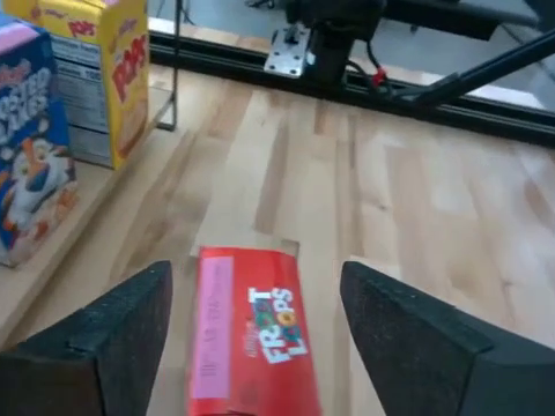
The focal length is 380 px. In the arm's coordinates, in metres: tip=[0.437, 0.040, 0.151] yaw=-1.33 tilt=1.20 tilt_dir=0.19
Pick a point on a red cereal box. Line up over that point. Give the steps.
Red cereal box: pixel (252, 377)
Spot straight below the gripper: (243, 329)
Offset right in the image: about 0.003 m
Offset up in the image: about -0.015 m
Image right, in the arm's axes = (cos(yaw), sin(yaw)) = (cos(-1.33), sin(-1.33)) = (0.238, -0.971)
Image up, in the arm's axes = (-sin(yaw), cos(yaw)) = (0.971, 0.238)
Move = offset right * image right + offset up * image up = 0.003 * (0.238, -0.971) + (-0.015) * (0.971, 0.238) = (-0.014, -0.006) m
New position = tip + move = (0.437, 0.040) + (-0.014, -0.006) = (0.423, 0.034) m
Distance to move = sqrt((-0.014)^2 + (-0.006)^2) = 0.015 m
Lined up before moving (within 0.02 m)? 0.015 < 0.02, so yes
